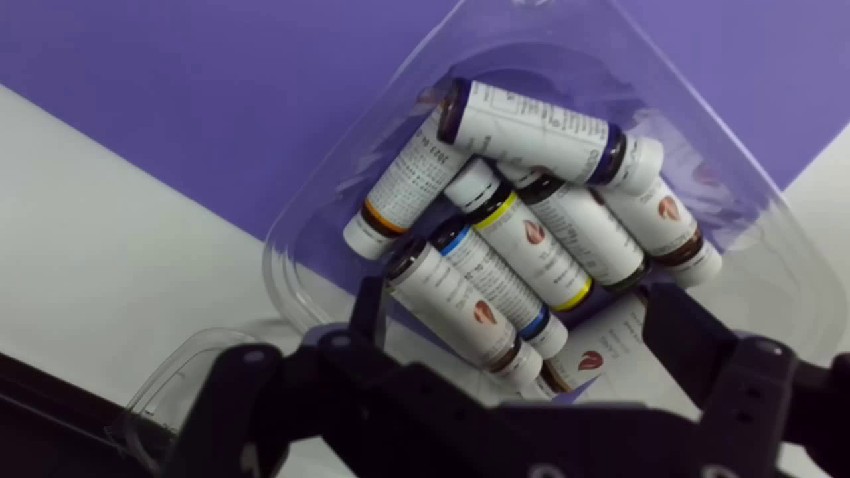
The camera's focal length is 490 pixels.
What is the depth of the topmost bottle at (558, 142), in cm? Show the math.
Actual span ~ 7.9 cm
Edge pixels: (443, 107), (658, 173)
Span in pixels = sqrt((658 - 443)**2 + (173 - 107)**2) = 225 px
Distance from the camera = focal length * actual span / span in pixels = 490 * 7.9 / 225 = 17.2 cm
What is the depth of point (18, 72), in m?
0.216
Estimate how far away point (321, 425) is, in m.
0.117
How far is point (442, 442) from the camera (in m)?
0.079
